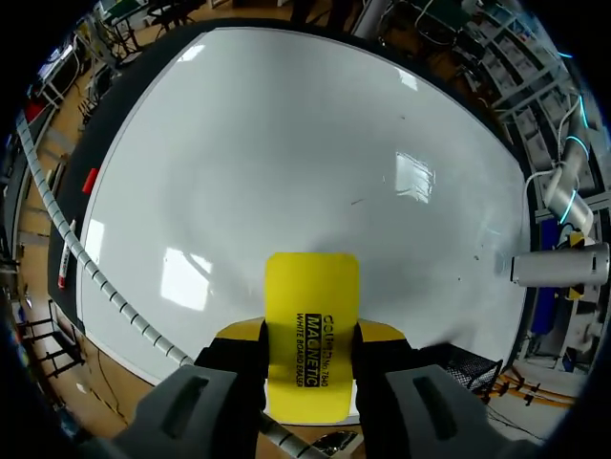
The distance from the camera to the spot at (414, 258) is 20.7cm.
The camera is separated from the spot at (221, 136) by 18.6cm.
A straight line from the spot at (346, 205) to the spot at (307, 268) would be 11.7cm long.
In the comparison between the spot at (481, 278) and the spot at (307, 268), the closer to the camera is the spot at (307, 268).
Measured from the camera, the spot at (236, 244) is 17.7cm away.
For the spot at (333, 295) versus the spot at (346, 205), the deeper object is the spot at (346, 205).
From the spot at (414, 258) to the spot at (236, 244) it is 19.1cm.
